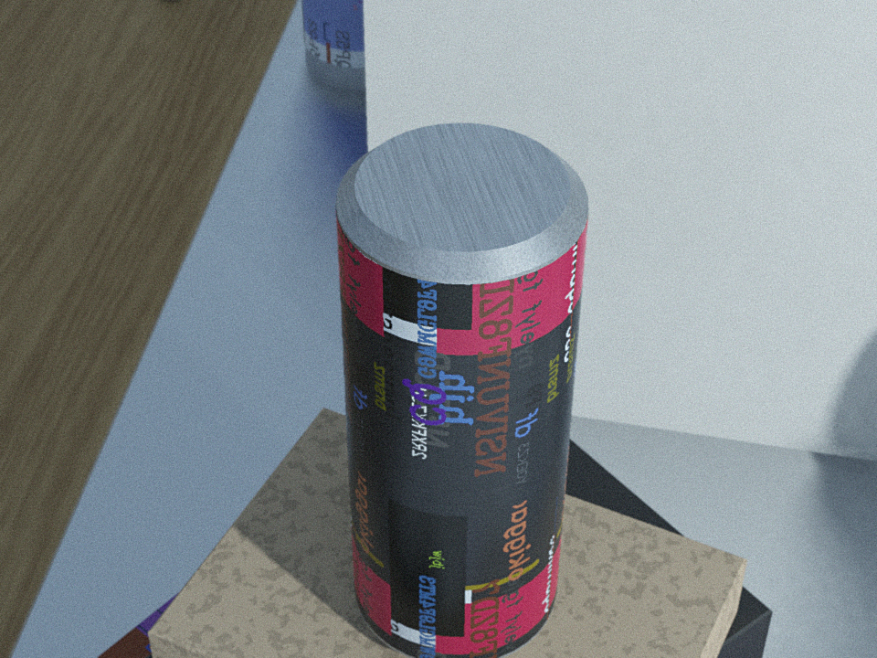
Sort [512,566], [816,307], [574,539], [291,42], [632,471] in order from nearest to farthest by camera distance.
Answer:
[512,566], [574,539], [816,307], [632,471], [291,42]

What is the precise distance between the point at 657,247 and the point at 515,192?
31.4 centimetres

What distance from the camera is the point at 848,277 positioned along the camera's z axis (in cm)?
62.3

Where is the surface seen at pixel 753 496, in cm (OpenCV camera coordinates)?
(13.3, 7.1, 66.8)

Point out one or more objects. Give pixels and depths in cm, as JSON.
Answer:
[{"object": "can", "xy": [459, 382], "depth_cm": 33.0}]

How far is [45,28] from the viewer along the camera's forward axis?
254.0cm

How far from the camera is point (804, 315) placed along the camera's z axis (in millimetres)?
640

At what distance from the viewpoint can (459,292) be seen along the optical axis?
0.314 meters

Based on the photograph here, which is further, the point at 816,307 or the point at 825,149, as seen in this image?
the point at 816,307

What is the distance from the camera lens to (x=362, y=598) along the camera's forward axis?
0.401 metres

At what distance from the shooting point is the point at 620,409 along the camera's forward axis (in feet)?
2.281

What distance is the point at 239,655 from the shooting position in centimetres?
40.3

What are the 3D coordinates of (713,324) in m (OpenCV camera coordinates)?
(0.113, -0.002, 0.653)

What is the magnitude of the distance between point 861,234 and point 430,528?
0.307m

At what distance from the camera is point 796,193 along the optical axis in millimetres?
602

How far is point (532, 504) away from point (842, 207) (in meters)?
0.285

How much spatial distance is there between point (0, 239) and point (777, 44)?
1726 millimetres

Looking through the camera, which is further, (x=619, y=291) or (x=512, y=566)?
(x=619, y=291)
